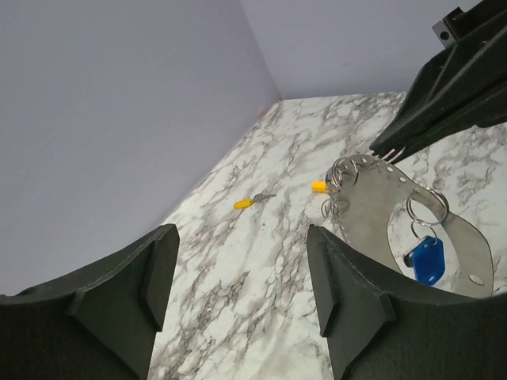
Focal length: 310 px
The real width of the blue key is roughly 0.024 metres.
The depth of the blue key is 0.197 metres.
